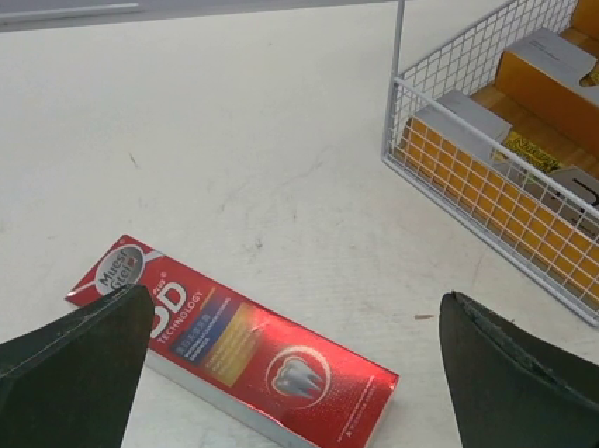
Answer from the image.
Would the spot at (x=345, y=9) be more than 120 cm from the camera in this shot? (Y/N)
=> N.
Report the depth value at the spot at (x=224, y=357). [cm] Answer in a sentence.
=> The estimated depth of the spot at (x=224, y=357) from the camera is 30.2 cm.
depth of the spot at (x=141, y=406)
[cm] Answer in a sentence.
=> From the viewpoint of this photo, the spot at (x=141, y=406) is 32.7 cm away.
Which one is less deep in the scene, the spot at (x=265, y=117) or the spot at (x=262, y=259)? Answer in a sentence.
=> Of the spot at (x=265, y=117) and the spot at (x=262, y=259), the one in front from the camera's view is the spot at (x=262, y=259).
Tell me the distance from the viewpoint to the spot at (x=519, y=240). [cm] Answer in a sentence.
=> The spot at (x=519, y=240) appears at a camera distance of 36.2 cm.
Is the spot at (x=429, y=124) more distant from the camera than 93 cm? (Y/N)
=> N.
